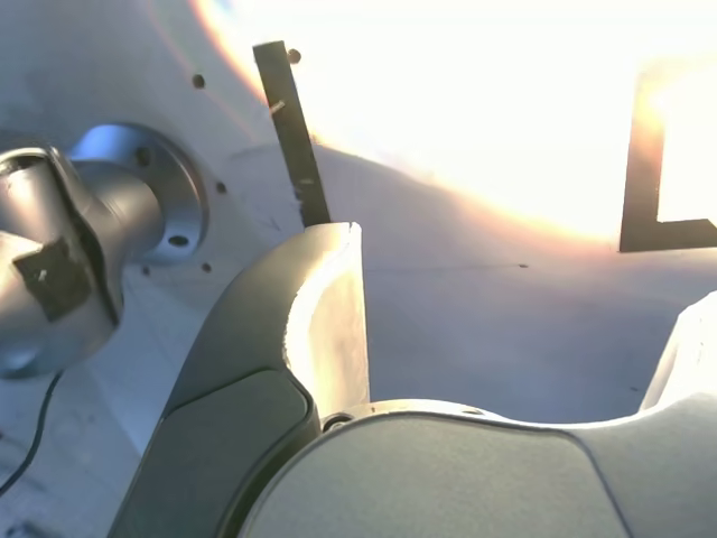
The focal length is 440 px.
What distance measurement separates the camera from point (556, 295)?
0.276 meters

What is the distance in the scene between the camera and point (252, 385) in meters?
0.072

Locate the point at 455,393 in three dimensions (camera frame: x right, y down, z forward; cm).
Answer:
(7.8, 9.6, 33.8)

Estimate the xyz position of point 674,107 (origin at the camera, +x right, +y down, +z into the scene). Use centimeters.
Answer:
(15.6, -7.9, 21.2)

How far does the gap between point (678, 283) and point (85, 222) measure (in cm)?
33.6

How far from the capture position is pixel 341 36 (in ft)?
0.762

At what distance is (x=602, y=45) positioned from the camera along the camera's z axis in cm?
20.7

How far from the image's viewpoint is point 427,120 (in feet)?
0.797

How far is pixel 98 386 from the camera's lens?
17.76 inches

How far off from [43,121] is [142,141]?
8.9 centimetres

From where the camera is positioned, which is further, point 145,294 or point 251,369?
point 145,294

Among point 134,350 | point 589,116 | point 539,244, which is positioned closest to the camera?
point 589,116

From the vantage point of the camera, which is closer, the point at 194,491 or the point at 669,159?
the point at 194,491

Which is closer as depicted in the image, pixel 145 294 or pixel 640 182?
pixel 640 182

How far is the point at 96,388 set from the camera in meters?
0.452

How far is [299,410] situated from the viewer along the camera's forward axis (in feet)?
0.219

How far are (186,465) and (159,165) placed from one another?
261mm

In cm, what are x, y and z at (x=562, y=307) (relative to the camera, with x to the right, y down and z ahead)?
(13.3, 2.4, 28.0)

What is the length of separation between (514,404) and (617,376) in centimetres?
7.3

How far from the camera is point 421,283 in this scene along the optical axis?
29.6cm

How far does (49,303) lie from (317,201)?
15.7 centimetres

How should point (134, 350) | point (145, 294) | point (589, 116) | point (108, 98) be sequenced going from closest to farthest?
point (589, 116), point (108, 98), point (145, 294), point (134, 350)

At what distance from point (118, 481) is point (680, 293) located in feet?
2.036
